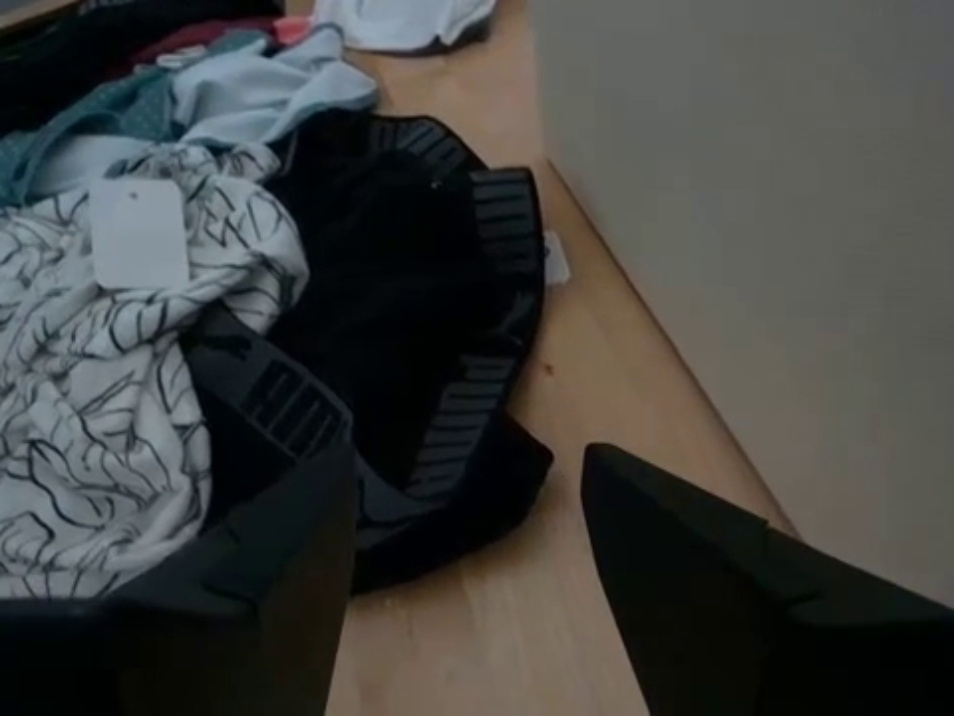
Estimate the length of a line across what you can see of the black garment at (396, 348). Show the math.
Actual span ≈ 10.1 cm
Endpoints: (287, 353), (532, 342)
Span in the image = √((532 − 287)² + (353 − 342)²) = 245 px
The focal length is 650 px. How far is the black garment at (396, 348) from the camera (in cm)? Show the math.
Distance = focal length × actual span / span in the image = 650 × 10.1 / 245 = 26.8 cm
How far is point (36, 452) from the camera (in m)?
0.237
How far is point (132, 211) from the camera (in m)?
0.258
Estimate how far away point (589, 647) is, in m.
0.205
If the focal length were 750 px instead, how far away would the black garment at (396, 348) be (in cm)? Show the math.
Distance = focal length × actual span / span in the image = 750 × 10.1 / 245 = 30.9 cm
